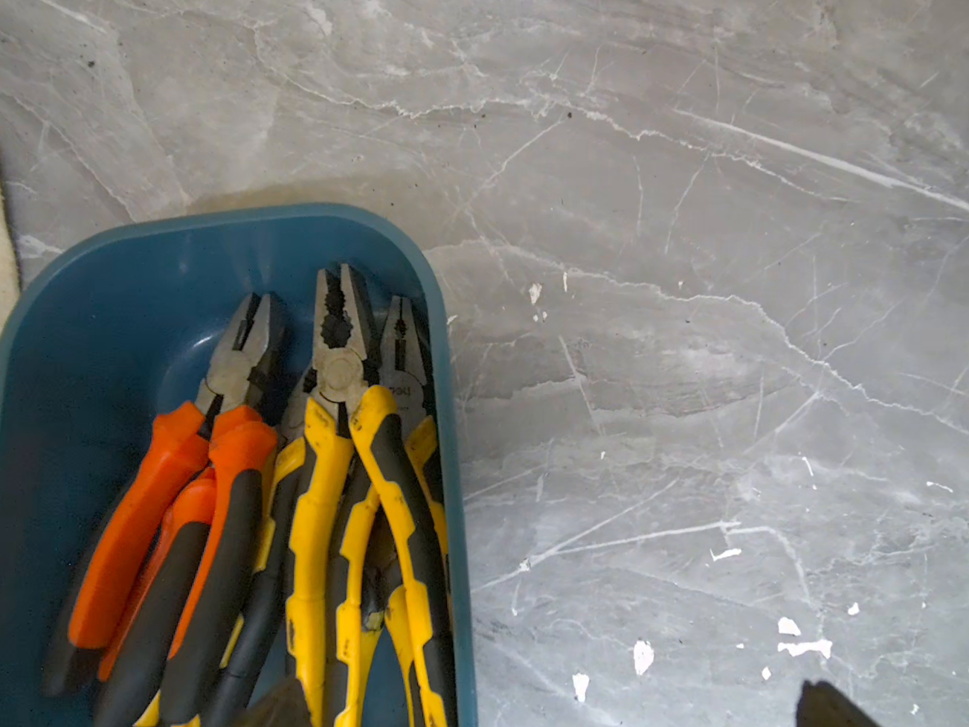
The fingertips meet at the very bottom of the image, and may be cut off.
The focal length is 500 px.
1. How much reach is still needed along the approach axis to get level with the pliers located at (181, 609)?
2.8 in
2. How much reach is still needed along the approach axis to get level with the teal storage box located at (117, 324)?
5.7 in
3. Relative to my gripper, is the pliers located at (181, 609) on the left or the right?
left
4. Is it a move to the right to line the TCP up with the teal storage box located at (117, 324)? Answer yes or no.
no
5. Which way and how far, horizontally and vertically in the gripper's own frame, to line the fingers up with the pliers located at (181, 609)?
5.2 in left, 1.9 in down
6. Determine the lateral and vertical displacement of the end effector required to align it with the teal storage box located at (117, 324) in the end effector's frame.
7.2 in left, 1.1 in up
